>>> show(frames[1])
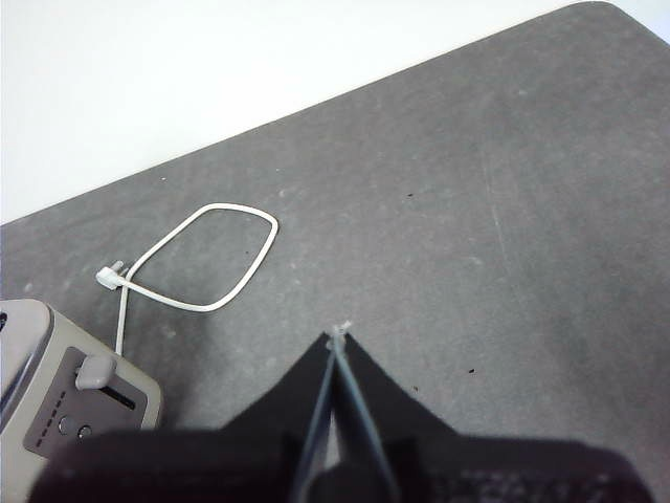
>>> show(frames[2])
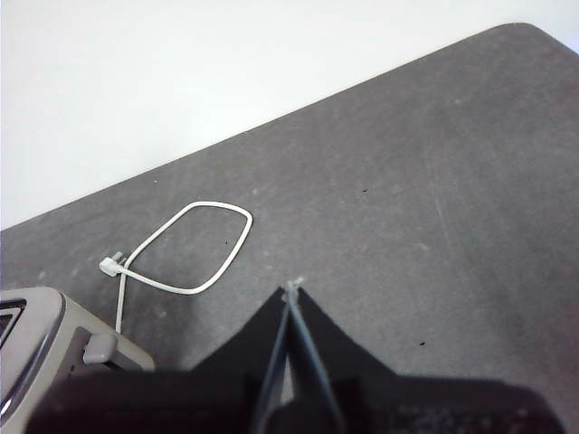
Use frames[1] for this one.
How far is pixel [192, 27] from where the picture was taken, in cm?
67.1 cm
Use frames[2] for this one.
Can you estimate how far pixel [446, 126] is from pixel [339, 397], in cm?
60.7 cm
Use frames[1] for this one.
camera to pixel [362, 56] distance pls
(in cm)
73.9 cm
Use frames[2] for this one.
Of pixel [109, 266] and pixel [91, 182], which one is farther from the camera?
Pixel [91, 182]
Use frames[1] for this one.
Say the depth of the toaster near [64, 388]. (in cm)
36.9 cm
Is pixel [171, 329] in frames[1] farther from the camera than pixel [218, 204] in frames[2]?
No
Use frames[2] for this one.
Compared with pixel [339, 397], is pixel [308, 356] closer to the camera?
No
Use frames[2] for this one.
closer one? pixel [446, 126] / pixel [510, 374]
Pixel [510, 374]
